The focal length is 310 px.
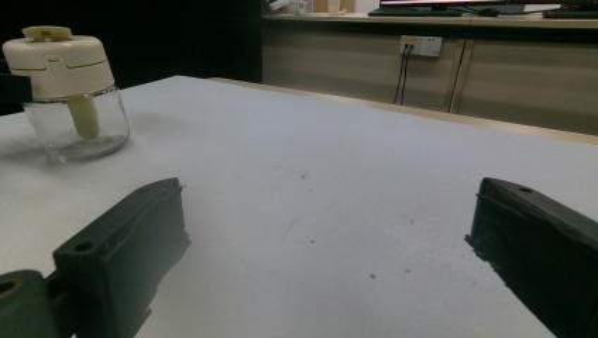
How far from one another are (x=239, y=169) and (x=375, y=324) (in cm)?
18.9

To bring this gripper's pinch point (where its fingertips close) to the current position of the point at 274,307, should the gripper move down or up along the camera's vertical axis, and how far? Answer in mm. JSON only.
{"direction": "down", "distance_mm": 68}

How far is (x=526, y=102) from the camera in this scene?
1255mm

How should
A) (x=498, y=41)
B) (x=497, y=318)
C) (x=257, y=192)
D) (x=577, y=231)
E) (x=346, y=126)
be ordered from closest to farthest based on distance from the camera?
(x=577, y=231) → (x=497, y=318) → (x=257, y=192) → (x=346, y=126) → (x=498, y=41)

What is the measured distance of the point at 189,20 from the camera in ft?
3.37

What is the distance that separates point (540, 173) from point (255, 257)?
26.7 centimetres

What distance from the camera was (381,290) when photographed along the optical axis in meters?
0.17

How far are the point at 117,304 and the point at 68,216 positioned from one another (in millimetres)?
231

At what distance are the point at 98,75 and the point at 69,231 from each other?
0.523 ft

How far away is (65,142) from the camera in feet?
1.00

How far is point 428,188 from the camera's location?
262mm

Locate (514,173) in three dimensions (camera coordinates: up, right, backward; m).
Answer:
(-0.005, 0.198, -0.279)

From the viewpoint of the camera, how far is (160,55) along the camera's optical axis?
0.96 metres

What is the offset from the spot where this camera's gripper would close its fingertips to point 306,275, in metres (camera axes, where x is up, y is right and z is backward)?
(-0.058, -0.004, -0.071)

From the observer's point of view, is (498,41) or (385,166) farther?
(498,41)

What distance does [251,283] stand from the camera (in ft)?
0.59

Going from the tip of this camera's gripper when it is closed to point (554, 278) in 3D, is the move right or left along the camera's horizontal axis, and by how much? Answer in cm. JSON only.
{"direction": "right", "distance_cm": 4.5}

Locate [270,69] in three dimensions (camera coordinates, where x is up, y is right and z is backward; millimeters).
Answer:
(571, -164, -1767)

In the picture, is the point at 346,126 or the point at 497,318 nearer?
the point at 497,318

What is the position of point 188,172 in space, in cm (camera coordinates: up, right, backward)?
(-0.4, -10.6, -29.5)

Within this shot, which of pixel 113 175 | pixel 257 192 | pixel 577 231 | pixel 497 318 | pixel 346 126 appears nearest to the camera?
pixel 577 231

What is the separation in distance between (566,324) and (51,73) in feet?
1.20

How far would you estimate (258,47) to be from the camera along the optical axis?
1363 millimetres

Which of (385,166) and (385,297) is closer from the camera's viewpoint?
(385,297)

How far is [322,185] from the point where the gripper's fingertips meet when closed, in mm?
159

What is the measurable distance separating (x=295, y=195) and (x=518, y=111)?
141.0 cm

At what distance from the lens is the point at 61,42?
0.27 meters
